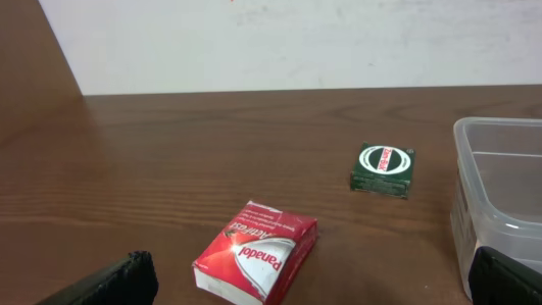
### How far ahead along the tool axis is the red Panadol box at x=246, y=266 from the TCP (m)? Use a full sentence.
Along where the gripper points, the separation between its tips and the red Panadol box at x=246, y=266 is 0.116 m.

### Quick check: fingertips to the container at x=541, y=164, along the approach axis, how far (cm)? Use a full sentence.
The gripper's remaining advance to be level with the container at x=541, y=164 is 19.6 cm.

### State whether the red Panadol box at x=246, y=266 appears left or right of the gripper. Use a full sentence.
Aligning the TCP with the red Panadol box at x=246, y=266 requires a shift to the left.

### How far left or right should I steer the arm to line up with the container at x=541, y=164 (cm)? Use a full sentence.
The lateral offset of the container at x=541, y=164 from the gripper fingertips is 21.9 cm to the right.

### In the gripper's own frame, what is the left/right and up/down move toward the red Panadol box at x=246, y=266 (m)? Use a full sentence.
The in-plane displacement from the gripper axis to the red Panadol box at x=246, y=266 amounts to 0.044 m to the left and 0.120 m down.

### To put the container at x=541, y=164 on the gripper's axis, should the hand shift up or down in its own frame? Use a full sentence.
To aim directly at the container at x=541, y=164, the end effector must shift, in its own frame, down.

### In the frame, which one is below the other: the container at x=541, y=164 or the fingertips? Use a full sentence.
The fingertips appear below the container at x=541, y=164 in the frame.

